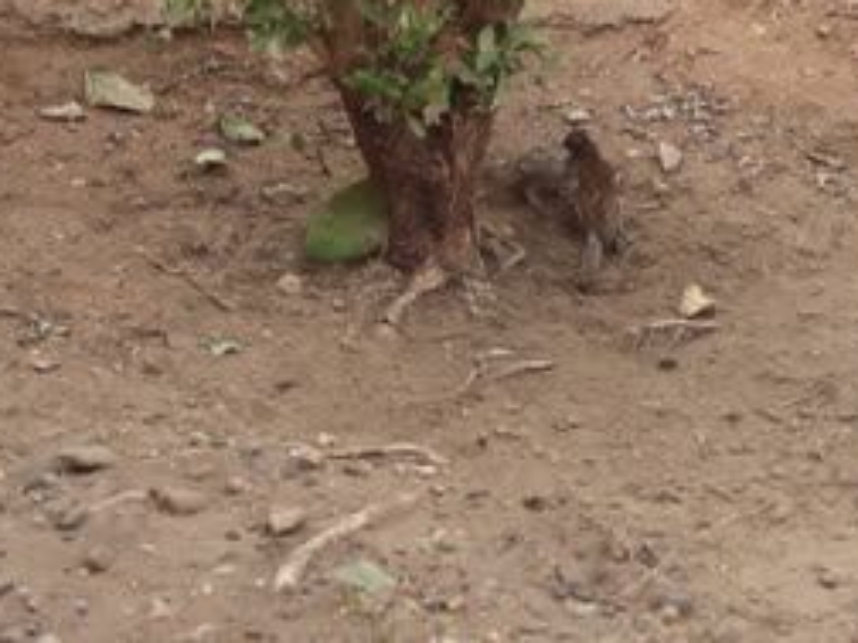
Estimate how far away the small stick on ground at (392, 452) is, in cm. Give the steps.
Edge pixels: (324, 453), (447, 459)
Real size ≈ 18.9 cm
Size in the image = √((447 − 324)² + (459 − 453)²) = 123 px
Focal length ≈ 2130 px
Distance from the camera = focal length × real size / size in the image = 2130 × 18.9 / 123 = 327.3 cm
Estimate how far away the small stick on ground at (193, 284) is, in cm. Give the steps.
Edge pixels: (155, 258), (235, 310)
Real size ≈ 16.8 cm
Size in the image = √((235 − 155)² + (310 − 258)²) = 95 px
Distance from the camera = focal length × real size / size in the image = 2130 × 16.8 / 95 = 376.7 cm
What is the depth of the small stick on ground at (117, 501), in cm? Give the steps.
Edge pixels: (86, 508), (146, 492)
Real size ≈ 8.8 cm
Size in the image = √((146 − 86)² + (508 − 492)²) = 62 px
Distance from the camera = focal length × real size / size in the image = 2130 × 8.8 / 62 = 302.3 cm
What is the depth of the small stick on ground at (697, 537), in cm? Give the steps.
Edge pixels: (612, 597), (757, 506)
Real size ≈ 24.4 cm
Size in the image = √((757 − 612)² + (597 − 506)²) = 171 px
Distance from the camera = focal length × real size / size in the image = 2130 × 24.4 / 171 = 303.9 cm
